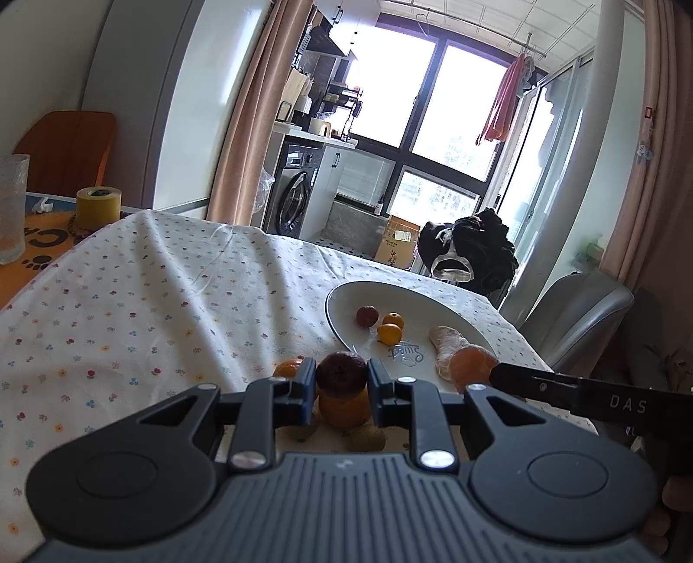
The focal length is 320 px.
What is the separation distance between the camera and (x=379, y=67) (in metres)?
2.491

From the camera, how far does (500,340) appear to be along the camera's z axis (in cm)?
47.5

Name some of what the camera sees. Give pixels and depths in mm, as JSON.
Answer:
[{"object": "desk", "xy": [152, 302], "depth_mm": 293}]

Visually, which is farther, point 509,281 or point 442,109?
point 442,109

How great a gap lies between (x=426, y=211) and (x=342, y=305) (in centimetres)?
272.7

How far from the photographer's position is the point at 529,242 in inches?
56.13

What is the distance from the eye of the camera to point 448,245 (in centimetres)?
129.4

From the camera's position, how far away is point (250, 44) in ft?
2.997

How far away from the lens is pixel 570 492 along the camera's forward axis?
0.040 meters

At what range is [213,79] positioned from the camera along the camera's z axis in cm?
85.3

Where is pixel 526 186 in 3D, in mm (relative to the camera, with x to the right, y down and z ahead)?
(1114, -619, 1660)

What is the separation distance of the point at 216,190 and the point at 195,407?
1.247m

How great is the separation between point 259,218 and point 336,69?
1.944 meters

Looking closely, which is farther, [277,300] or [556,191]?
[556,191]

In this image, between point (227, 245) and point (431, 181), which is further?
point (431, 181)

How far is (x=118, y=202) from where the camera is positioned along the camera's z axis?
404 mm

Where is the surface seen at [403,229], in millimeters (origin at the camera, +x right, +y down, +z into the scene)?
(495, -481, 2585)

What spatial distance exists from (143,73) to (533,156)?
2.147m
